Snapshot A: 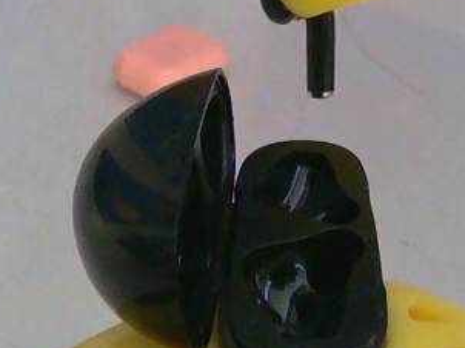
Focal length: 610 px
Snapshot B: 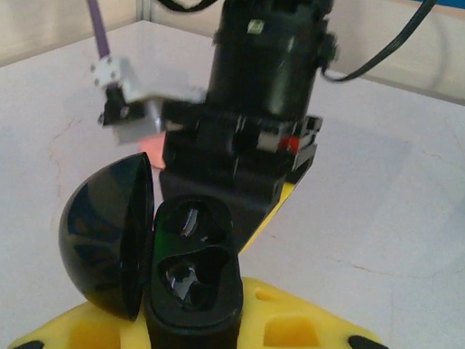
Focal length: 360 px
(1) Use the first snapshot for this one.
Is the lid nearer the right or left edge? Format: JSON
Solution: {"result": "left"}
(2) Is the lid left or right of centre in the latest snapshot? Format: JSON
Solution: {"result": "left"}
